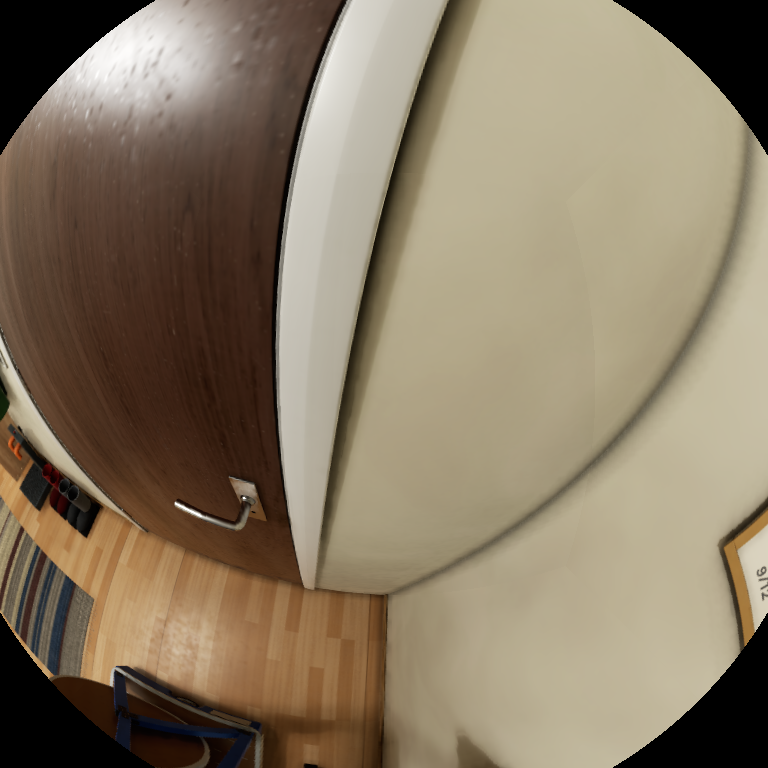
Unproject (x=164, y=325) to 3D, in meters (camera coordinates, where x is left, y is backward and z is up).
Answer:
(0.193, -0.178, 0.051)

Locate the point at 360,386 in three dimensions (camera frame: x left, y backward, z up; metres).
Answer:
(0.019, -0.212, -0.002)

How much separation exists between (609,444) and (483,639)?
1.515 feet

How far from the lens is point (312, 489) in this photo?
295 millimetres

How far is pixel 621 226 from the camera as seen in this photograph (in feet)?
0.373

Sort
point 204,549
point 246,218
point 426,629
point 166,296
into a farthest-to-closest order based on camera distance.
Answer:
point 204,549
point 426,629
point 166,296
point 246,218

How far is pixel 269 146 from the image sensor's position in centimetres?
10.3

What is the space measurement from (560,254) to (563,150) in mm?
72

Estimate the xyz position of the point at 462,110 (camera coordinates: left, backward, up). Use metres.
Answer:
(-0.043, -0.088, 0.150)

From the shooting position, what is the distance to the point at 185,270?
0.491 ft

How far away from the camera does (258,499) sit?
35.4 cm

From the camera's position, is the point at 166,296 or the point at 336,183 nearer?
the point at 336,183

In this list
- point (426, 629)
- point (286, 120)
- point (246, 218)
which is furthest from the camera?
point (426, 629)

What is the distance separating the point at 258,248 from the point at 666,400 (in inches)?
16.69

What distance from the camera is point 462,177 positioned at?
0.115m

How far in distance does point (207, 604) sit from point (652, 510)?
5.056ft

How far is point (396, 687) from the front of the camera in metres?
0.552

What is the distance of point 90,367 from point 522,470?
0.590 metres

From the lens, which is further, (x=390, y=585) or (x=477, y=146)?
(x=390, y=585)

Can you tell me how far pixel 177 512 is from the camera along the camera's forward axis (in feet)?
1.643

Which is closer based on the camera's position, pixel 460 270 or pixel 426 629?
pixel 460 270

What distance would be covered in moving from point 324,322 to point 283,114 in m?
0.138

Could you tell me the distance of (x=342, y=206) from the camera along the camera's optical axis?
0.118 m
